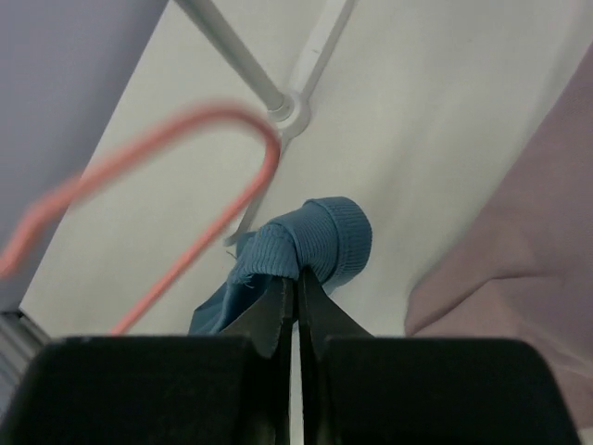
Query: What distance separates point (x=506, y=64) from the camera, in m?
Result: About 0.389 meters
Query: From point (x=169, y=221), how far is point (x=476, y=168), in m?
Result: About 0.406 meters
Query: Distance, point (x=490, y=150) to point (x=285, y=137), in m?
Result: About 0.238 meters
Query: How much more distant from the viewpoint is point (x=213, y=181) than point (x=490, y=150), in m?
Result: About 0.131 meters
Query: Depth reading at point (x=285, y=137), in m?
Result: About 0.466 meters
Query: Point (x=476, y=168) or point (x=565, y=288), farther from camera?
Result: Point (x=476, y=168)
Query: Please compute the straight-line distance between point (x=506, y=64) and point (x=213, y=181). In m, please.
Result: About 0.382 meters
